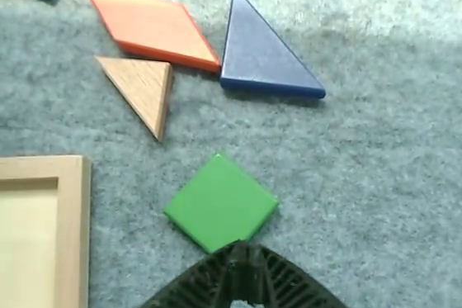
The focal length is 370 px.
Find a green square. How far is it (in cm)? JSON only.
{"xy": [221, 202], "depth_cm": 15.7}
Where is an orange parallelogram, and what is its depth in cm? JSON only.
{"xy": [153, 28], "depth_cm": 17.0}
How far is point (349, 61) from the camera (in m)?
0.18
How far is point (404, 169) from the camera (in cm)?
17.2
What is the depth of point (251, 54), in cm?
16.9
